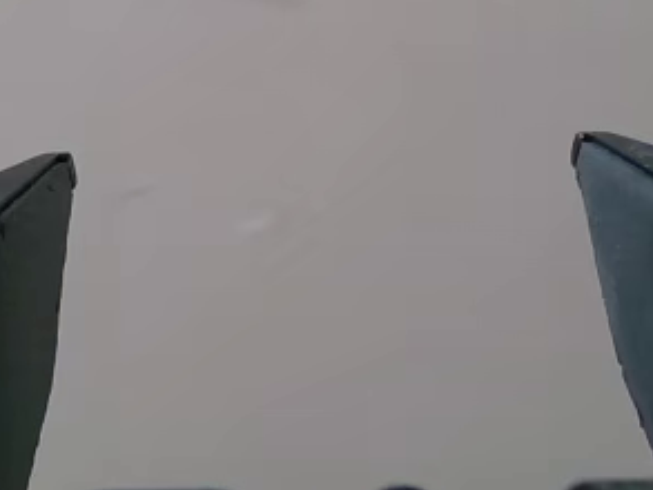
Q1. From the point at (602,199), how far is the point at (41,379) in meters? Digits only.
A1. 0.073

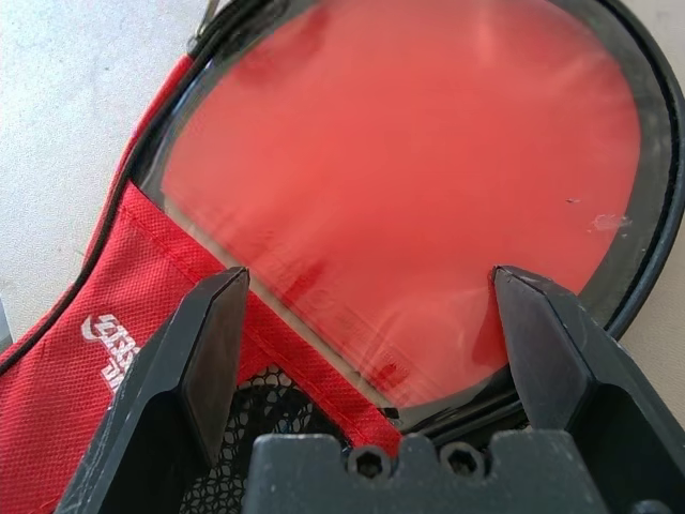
Q2. From the point at (130,484), how far is the point at (487,82) in meters? Digits only.
A2. 0.153

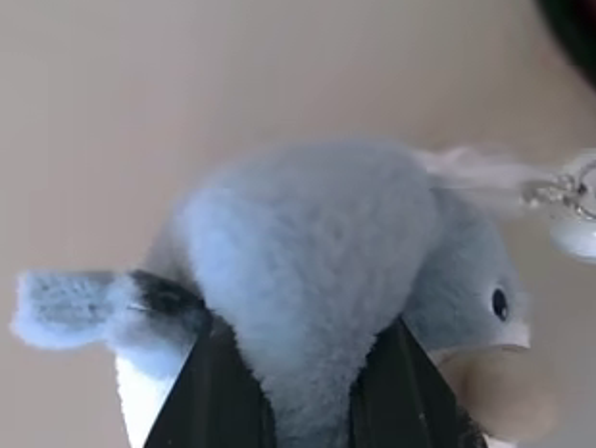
Q3. From the point at (343,83), how far is the point at (366,95) in meters? Digits only.
A3. 0.007

